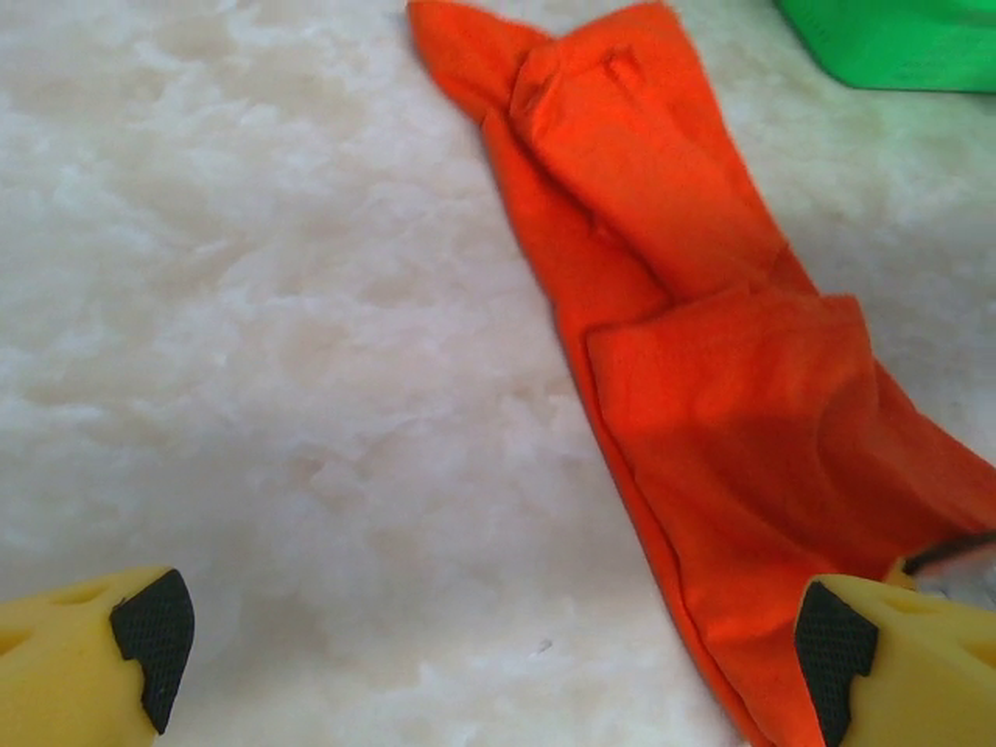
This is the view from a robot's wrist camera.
Operator: how far is the orange cloth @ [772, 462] off the gripper centerline, left or right (cm)?
Robot: 12.6 centimetres right
Operator: How far forward is the orange cloth, measured from the fingertips along where the gripper points (cm)?
Robot: 16.2 centimetres
